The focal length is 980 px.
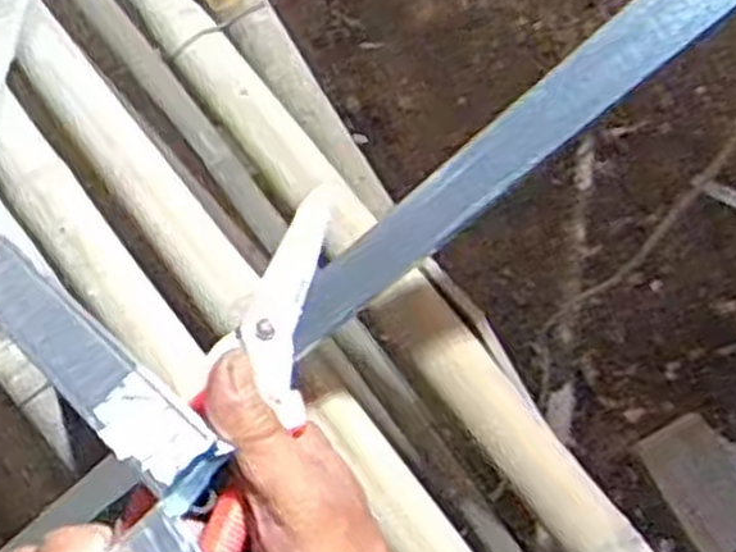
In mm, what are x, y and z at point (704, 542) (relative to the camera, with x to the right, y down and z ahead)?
(821, 651, 2411)

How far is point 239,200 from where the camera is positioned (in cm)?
84.2

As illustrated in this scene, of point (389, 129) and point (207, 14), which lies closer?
point (207, 14)

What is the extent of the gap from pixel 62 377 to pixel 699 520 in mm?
2323

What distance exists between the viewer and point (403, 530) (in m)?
0.734

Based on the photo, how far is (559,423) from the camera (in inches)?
99.20

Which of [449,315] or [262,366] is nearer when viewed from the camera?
[262,366]

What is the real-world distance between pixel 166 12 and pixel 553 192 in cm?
174.9

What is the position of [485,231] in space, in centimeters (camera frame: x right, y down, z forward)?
(29.2, -11.2, 245.6)

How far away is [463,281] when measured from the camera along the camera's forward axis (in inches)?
98.77

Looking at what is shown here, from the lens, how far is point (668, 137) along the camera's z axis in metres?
2.626

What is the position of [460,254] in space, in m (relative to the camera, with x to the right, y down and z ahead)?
(0.234, -0.055, 2.483)

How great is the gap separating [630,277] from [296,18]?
1.111 meters

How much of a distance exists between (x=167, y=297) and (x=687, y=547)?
1.983m

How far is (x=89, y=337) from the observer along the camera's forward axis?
0.373m

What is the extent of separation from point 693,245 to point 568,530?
1968 mm

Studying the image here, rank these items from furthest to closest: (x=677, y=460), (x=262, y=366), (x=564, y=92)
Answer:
(x=677, y=460) → (x=564, y=92) → (x=262, y=366)

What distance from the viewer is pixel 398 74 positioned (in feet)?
8.725

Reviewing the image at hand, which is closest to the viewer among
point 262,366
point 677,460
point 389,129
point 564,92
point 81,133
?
point 262,366

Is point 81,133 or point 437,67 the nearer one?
point 81,133

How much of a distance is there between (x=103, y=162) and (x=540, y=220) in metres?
1.780

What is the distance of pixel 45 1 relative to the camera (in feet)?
2.910

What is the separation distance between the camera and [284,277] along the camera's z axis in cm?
39.2
